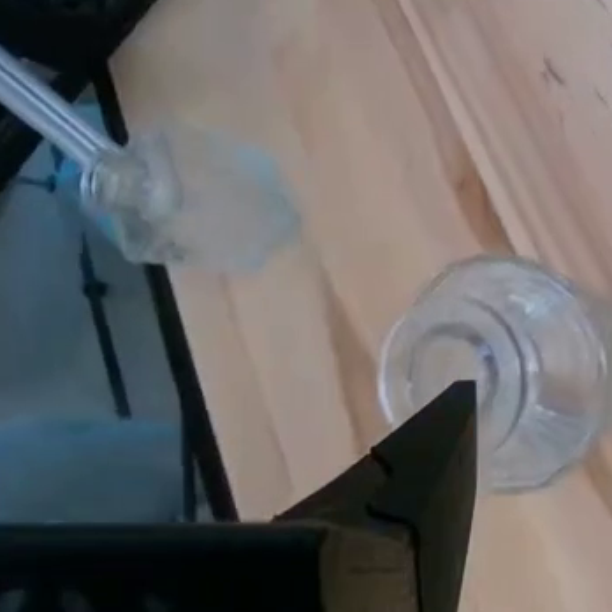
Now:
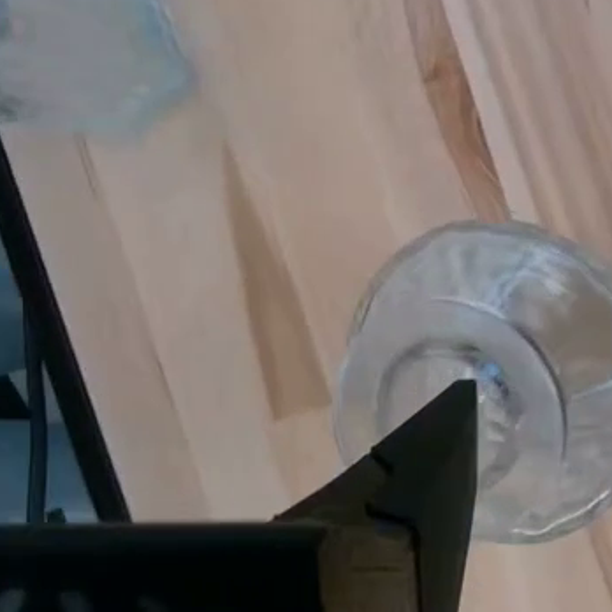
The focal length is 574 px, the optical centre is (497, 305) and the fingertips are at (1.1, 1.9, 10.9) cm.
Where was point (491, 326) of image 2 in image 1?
[493, 321]
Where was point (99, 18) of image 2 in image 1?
[237, 189]
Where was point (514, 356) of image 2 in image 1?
[510, 345]
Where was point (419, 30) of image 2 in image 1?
[448, 159]
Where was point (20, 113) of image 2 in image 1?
[187, 258]
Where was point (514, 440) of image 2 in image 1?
[508, 412]
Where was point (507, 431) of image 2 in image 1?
[502, 406]
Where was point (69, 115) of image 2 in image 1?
[217, 258]
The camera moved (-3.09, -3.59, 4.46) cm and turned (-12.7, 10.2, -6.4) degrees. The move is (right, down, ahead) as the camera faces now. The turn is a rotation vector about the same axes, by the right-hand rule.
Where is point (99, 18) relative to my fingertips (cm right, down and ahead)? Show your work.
In image 1: (237, 189)
Lens distortion: small, but the parallax is too slight for a reliable depth
Depth ≈ 19.6 cm
Right of the camera ≈ -13.8 cm
Down from the camera ≈ -9.9 cm
Offset = (right, down, depth) - fingertips = (-13.8, -9.9, 19.6) - (1.1, 1.9, 10.9) = (-14.9, -11.8, 8.7) cm
Between the fingers? no
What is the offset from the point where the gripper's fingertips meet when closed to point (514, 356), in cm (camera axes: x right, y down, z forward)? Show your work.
In image 1: (510, 345)
Lens distortion: small
Without the rotation = (510, 345) rotated by (12.7, -10.2, 6.4) degrees = (409, 212)
Parallax in y = 212 - 356 = -144 px
Pixels from centre = 212 - 305 = -93 px
Depth = (focal length * move down - pixels from centre * move ahead) / parallax = (574 * (-3.59) - (-93) * 4.46) / (-144) = (-2060.66 - (-414.78)) / (-144) = -1645.88 / (-144) = 11.4 cm
Right of the camera = (x - centre x) * depth / focal length = (514 - 497) * 11.4 / 574 = 0.3 cm
Down from the camera = (y - centre y) * depth / focal length = (356 - 305) * 11.4 / 574 = 1.0 cm
Offset = (right, down, depth) - fingertips = (0.3, 1.0, 11.4) - (1.1, 1.9, 10.9) = (-0.8, -0.9, 0.5) cm
Between the fingers? maybe
